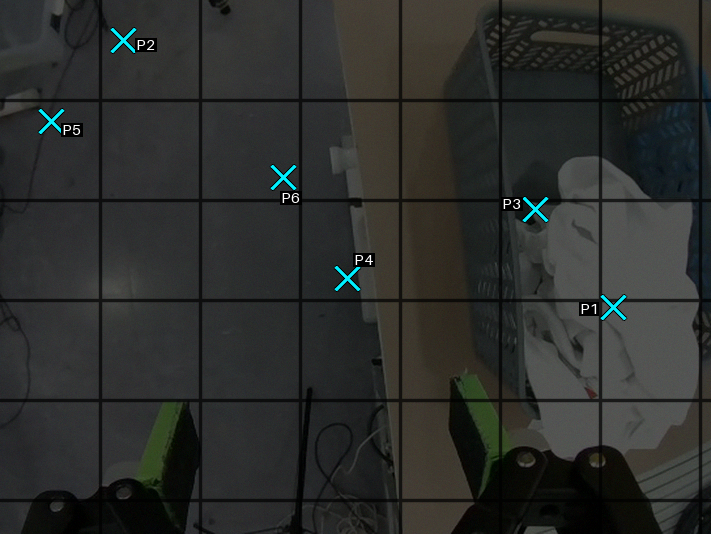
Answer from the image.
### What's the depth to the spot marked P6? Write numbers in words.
One hundred twenty-eight centimetres.

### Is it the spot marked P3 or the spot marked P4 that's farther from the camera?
The spot marked P4.

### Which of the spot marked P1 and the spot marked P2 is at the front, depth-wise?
The spot marked P1.

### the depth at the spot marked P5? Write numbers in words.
One hundred twenty-one centimetres.

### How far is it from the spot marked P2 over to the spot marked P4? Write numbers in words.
One hundred centimetres.

